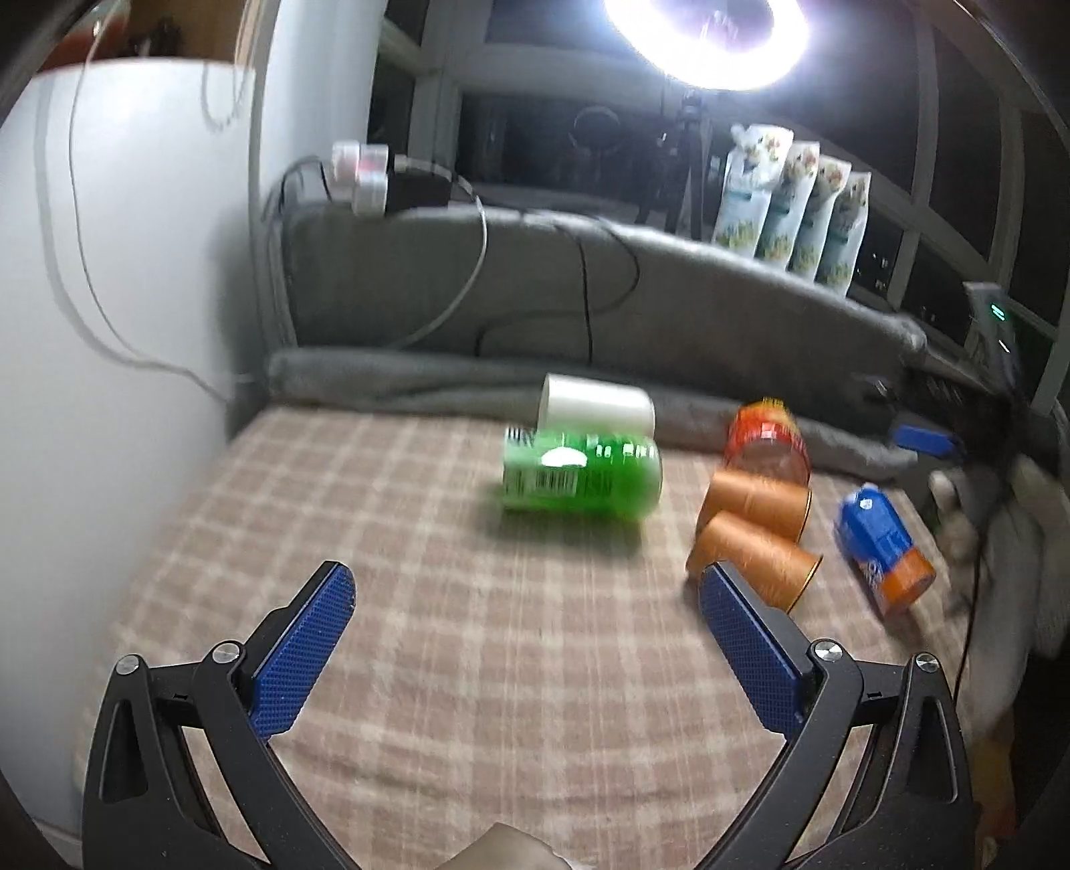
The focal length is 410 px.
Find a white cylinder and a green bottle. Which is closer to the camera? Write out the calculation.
White cylinder: at (585, 406), depth ≈ 33.6 cm
Green bottle: at (566, 472), depth ≈ 28.8 cm
Compare the depths: 28.8 < 33.6
Closer: green bottle
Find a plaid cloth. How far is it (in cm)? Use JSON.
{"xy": [533, 672], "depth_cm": 21.5}
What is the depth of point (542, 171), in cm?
96.0
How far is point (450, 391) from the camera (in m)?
0.404
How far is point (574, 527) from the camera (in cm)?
31.5
